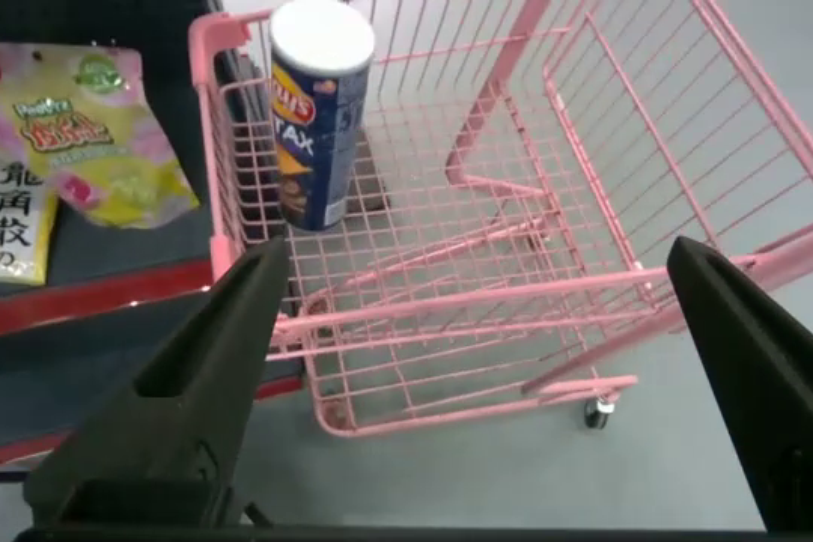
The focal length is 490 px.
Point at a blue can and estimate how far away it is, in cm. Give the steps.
Location: (316, 113)
Edges: (273, 115), (362, 115)
Size in the image = 362 − 273 = 89 px
Physical size ≈ 6.7 cm
Distance = focal length × physical size / size in the image = 490 × 6.7 / 89 = 36.9 cm
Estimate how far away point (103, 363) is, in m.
0.897
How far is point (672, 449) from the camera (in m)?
1.034
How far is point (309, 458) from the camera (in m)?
0.973
